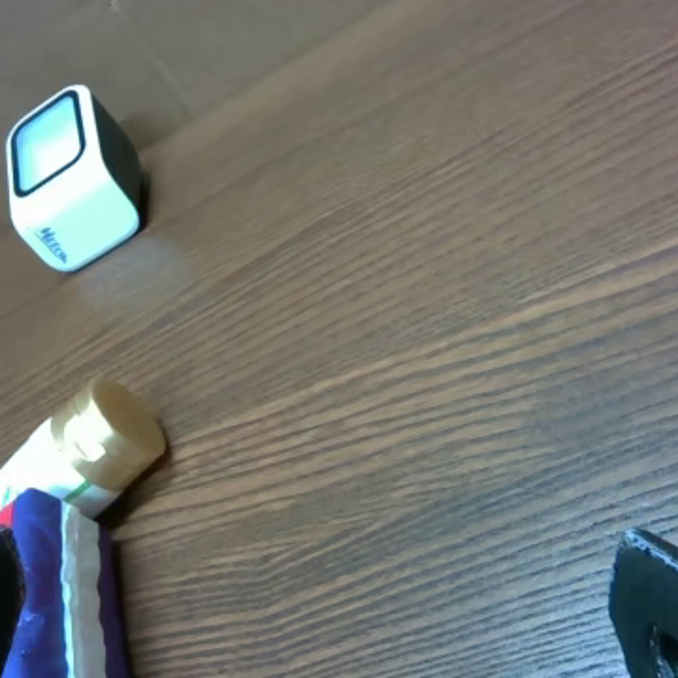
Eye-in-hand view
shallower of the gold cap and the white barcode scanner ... The gold cap.
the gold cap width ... 4.5 centimetres.
